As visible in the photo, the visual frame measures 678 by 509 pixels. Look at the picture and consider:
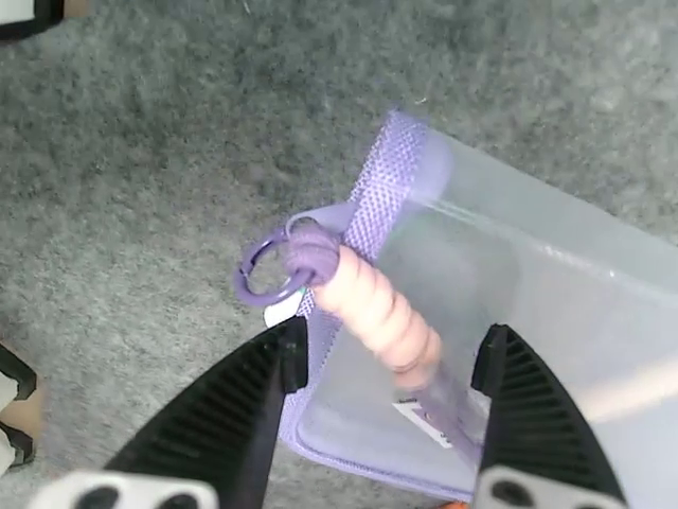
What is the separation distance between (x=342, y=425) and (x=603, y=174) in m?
0.138

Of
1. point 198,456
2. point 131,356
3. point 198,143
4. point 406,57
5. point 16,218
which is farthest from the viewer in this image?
point 131,356

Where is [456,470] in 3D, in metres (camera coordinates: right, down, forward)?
(0.047, 0.095, 0.211)

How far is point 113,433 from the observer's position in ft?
0.761

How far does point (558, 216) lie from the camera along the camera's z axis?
0.148 m

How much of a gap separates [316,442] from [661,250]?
150 millimetres

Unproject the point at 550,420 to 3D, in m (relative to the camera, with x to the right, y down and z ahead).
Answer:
(0.040, 0.033, 0.095)

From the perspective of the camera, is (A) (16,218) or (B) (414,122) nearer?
(B) (414,122)

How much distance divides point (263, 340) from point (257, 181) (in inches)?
2.52

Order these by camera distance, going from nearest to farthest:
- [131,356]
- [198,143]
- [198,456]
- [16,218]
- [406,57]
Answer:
[198,456], [406,57], [198,143], [16,218], [131,356]

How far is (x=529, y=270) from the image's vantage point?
0.517 feet

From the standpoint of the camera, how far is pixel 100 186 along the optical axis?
0.539 ft

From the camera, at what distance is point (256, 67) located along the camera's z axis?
0.137 m

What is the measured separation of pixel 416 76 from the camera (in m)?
0.133

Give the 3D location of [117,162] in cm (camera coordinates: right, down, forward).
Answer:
(-7.7, -3.1, 15.9)

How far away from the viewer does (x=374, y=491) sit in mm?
228

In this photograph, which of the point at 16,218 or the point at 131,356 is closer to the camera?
the point at 16,218

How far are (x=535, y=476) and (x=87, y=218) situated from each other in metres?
0.163

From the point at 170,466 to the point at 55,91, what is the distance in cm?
12.8

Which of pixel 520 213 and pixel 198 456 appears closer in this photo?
pixel 198 456

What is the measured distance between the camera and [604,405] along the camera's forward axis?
0.182m

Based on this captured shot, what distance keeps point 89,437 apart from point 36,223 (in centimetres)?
11.9

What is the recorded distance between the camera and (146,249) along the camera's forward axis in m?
0.175
